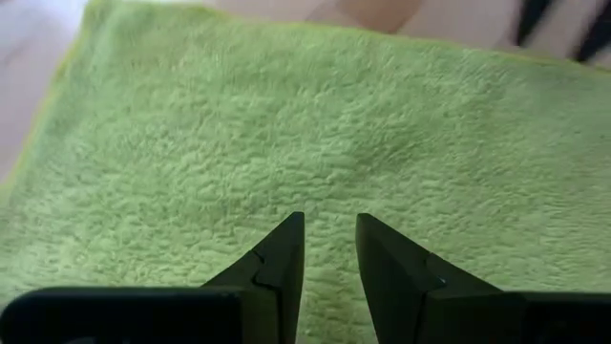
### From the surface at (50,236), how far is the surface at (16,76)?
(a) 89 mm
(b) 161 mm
(a) 89 mm

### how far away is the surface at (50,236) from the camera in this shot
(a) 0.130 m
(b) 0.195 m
(a) 0.130 m

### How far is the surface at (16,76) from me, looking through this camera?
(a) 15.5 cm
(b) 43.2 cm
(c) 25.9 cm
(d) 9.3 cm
(a) 15.5 cm

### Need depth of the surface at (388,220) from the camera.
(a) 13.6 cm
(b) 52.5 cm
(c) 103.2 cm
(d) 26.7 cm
(a) 13.6 cm

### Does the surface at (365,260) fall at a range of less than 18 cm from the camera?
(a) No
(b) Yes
(b) Yes

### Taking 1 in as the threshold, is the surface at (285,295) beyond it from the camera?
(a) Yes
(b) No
(a) Yes

